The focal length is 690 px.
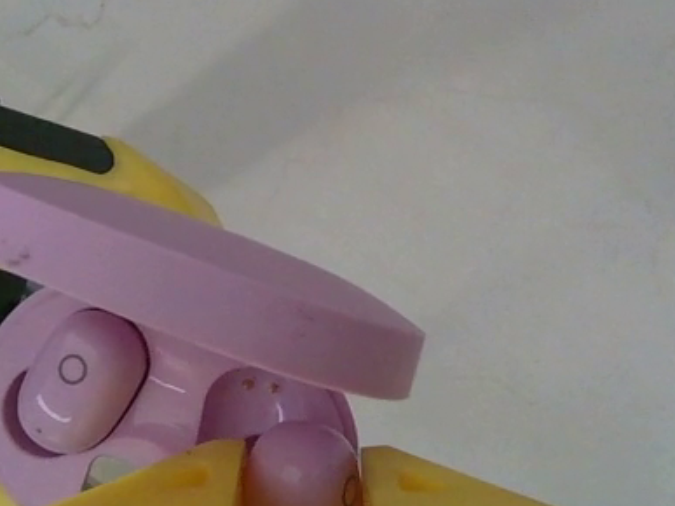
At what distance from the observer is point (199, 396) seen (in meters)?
0.097

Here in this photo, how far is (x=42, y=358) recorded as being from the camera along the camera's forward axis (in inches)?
3.77

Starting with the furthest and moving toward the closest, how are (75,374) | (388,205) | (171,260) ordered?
(388,205) → (75,374) → (171,260)

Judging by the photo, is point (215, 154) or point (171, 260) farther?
point (215, 154)

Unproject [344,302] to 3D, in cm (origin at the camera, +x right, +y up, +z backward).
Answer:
(0.1, -0.5, -7.4)

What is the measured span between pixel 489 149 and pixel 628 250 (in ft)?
0.275

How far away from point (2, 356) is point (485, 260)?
0.277 meters

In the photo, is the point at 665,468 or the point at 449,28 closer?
the point at 665,468

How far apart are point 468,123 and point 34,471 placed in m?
0.306

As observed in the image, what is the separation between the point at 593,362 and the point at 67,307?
0.905 ft

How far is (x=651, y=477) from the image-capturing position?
0.305 m

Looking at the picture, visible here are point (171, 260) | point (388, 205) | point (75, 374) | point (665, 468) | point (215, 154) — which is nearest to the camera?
point (171, 260)

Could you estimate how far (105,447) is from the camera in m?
0.098

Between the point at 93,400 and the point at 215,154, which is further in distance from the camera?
the point at 215,154

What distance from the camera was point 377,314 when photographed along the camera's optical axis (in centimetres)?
7.6

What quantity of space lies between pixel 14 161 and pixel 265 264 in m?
0.057

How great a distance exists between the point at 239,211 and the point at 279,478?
32.9 cm

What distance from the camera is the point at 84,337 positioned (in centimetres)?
9.4

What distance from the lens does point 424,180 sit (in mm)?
367

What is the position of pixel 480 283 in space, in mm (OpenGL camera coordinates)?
(71, -15, -347)

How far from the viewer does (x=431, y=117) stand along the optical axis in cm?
37.3

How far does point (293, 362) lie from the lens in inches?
2.69

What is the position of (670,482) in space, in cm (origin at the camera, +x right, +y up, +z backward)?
(14.2, -9.8, -30.3)
